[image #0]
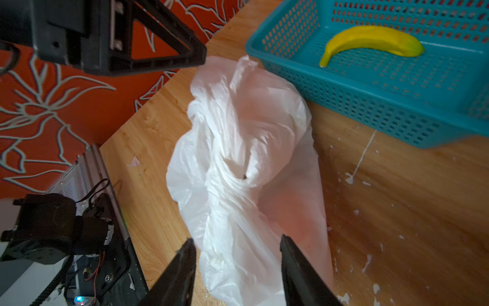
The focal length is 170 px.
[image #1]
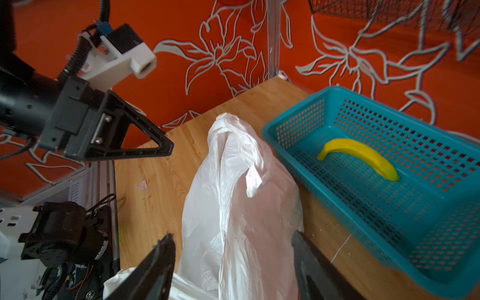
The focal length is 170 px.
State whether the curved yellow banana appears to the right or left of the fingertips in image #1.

right

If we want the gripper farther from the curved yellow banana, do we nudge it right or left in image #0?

left

